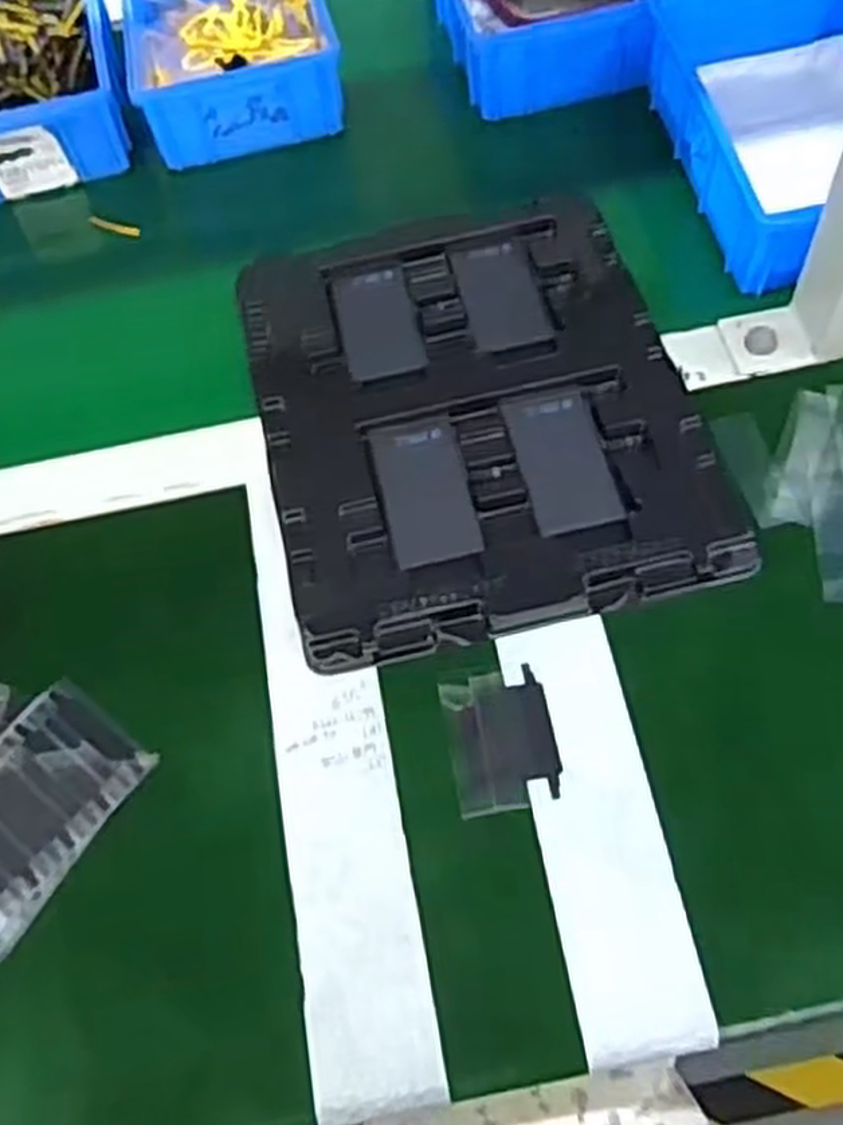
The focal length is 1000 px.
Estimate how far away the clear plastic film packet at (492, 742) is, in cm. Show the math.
Edges: (489, 673), (515, 810)
Real span ~ 6.3 cm
Span in pixels = sqrt((515 - 489)**2 + (810 - 673)**2) = 139 px
Depth = focal length * real span / span in pixels = 1000 * 6.3 / 139 = 45.3 cm
